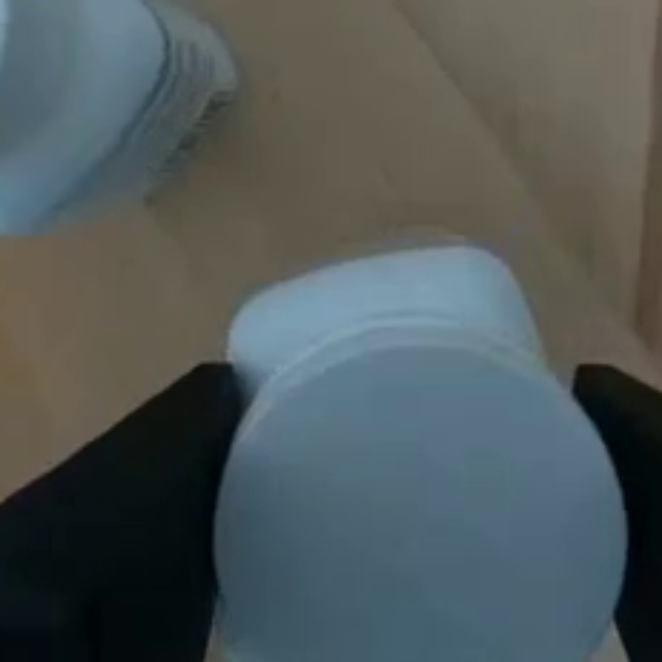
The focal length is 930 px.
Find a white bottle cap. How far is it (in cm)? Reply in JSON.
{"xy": [419, 537], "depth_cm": 8.6}
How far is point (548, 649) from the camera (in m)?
0.086
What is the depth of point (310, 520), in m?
0.086
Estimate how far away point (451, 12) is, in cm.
20.7
